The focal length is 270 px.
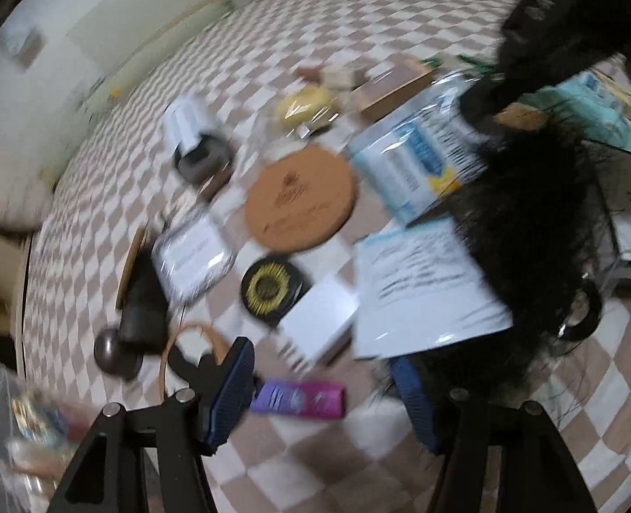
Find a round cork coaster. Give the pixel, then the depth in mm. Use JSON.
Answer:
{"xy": [301, 198], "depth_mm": 203}

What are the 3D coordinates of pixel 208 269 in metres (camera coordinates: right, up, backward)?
(-0.090, -0.010, -0.213)

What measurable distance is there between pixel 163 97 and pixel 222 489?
0.657 metres

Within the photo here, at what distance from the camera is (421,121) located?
0.145 meters

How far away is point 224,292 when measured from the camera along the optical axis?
0.205 meters

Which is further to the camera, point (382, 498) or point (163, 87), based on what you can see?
point (163, 87)

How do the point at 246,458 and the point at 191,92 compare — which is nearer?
the point at 246,458

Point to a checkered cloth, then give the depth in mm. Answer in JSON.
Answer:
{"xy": [322, 468], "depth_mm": 129}

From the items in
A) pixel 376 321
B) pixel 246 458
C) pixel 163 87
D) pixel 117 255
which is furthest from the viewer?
pixel 163 87

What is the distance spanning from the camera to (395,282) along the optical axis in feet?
0.431

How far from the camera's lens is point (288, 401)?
0.478 ft

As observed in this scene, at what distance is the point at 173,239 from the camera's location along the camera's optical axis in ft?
0.767

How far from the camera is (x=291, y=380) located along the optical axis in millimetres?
159

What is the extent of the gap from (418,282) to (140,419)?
128 mm

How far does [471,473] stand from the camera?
1.53 inches

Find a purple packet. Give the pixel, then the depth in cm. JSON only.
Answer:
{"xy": [298, 399], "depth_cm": 14.4}

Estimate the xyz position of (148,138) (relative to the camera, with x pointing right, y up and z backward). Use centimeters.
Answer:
(-29.5, 21.4, -37.7)

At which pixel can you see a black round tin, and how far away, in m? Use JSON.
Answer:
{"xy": [272, 288], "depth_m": 0.171}

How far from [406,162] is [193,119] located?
0.225m

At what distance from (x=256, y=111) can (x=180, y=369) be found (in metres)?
0.284

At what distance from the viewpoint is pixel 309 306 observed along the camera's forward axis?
15.2cm

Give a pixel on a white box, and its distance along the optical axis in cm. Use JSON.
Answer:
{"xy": [317, 320], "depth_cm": 14.7}

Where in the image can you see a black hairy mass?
[528, 235]
